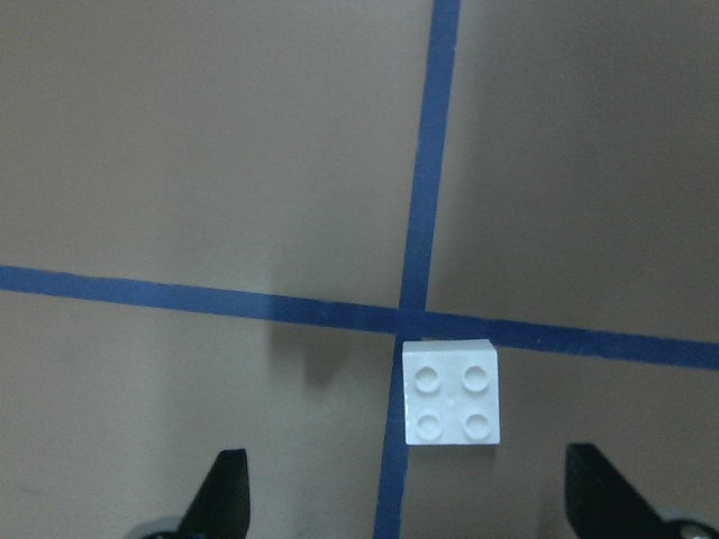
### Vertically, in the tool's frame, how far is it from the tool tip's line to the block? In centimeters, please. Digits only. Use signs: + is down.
-3.0

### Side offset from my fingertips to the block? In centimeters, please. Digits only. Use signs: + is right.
+1.3

